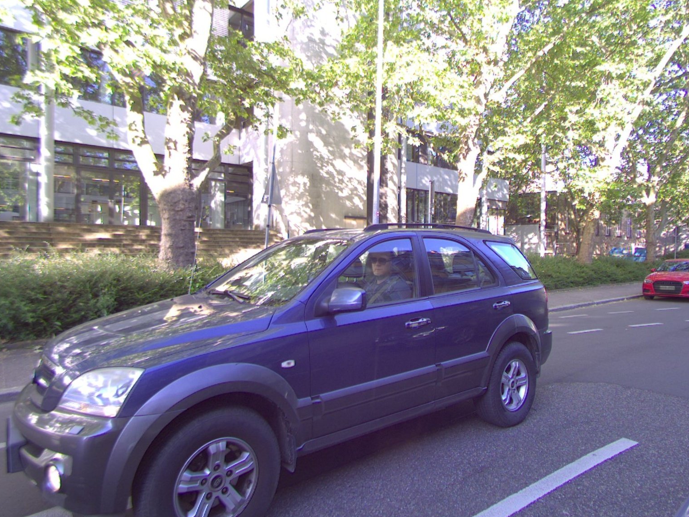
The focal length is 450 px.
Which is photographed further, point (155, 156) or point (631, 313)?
point (631, 313)

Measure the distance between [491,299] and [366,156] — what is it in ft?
58.4

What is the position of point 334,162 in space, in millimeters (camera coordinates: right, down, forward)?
(-428, -4115, 19861)

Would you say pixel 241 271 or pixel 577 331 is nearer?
pixel 241 271

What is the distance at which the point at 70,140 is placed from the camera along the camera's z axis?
18.0 metres

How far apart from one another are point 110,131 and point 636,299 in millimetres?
16373

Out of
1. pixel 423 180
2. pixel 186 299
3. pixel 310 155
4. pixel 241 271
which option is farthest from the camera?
pixel 423 180

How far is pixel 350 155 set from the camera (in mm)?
20359

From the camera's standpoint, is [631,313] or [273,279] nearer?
[273,279]

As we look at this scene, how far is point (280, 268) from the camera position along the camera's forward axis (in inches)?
127

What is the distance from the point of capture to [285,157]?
754 inches

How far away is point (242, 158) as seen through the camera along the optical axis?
2203cm

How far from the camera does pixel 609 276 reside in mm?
19065

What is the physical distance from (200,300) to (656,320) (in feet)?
34.3

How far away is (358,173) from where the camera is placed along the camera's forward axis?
67.7 ft

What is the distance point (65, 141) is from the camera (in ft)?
59.6

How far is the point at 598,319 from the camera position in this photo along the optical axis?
1007 cm

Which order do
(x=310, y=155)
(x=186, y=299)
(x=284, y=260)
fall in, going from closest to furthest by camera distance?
(x=186, y=299), (x=284, y=260), (x=310, y=155)

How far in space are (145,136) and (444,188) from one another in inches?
1001

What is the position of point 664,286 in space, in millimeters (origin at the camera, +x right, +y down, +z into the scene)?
(10749, 905, 14578)

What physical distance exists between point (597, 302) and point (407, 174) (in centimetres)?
1734

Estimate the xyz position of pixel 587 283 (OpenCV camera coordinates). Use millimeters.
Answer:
(9898, 990, 17809)

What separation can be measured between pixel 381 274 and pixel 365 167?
1781 centimetres
